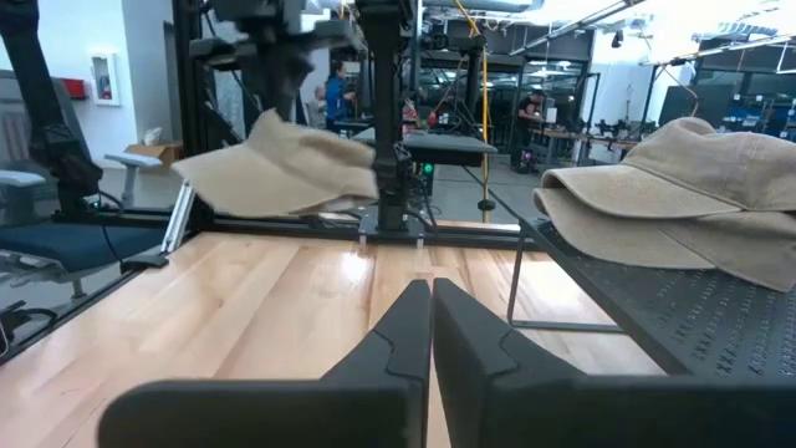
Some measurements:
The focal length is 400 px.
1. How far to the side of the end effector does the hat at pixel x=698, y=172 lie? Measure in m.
0.24 meters right.
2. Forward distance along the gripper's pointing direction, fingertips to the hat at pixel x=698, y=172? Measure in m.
About 0.23 meters.
